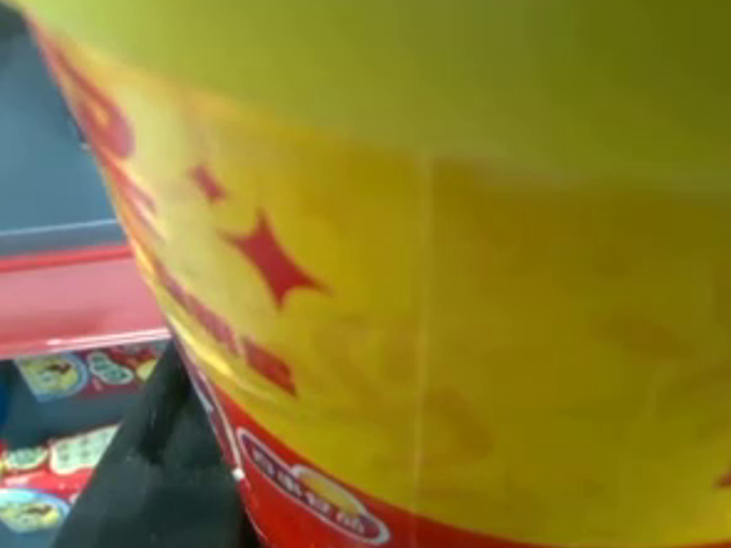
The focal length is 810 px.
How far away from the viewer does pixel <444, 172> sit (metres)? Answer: 0.036 metres.
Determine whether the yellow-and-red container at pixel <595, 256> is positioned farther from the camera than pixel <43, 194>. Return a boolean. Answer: False
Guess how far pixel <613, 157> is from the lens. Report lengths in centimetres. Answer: 3.4 centimetres.
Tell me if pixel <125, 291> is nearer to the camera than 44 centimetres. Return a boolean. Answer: True
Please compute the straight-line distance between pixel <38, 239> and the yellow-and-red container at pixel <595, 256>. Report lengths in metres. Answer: 0.301 metres.
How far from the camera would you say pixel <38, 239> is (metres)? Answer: 0.308 metres.
